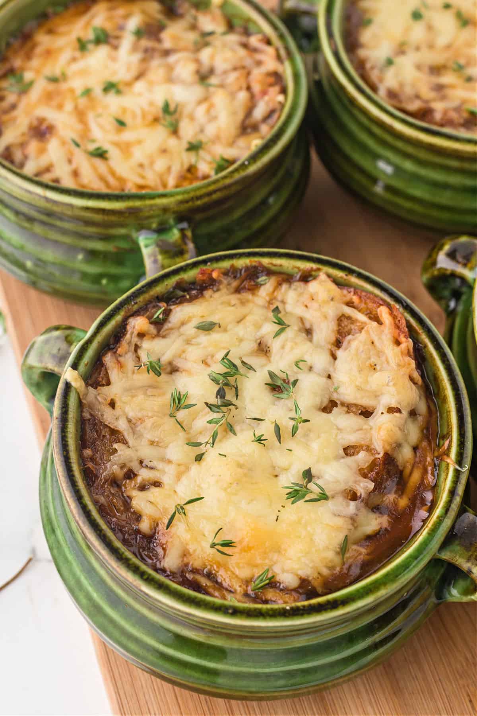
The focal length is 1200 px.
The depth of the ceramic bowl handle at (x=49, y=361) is 368 millimeters.
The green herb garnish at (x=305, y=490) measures 12 millimeters across.
